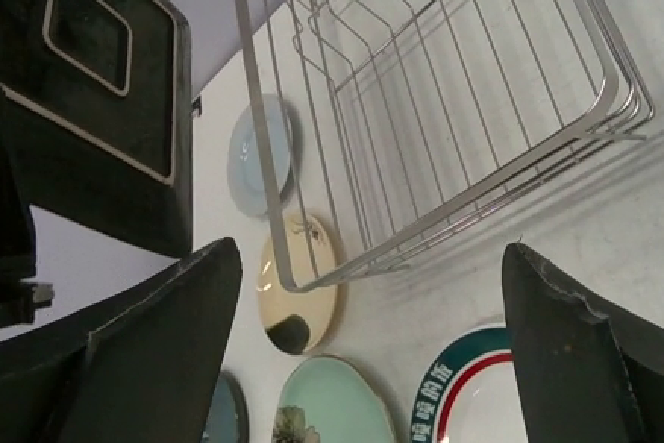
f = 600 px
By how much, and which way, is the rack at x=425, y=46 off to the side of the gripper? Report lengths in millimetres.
32 millimetres to the right, approximately.

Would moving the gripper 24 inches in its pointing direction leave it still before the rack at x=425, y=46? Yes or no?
No

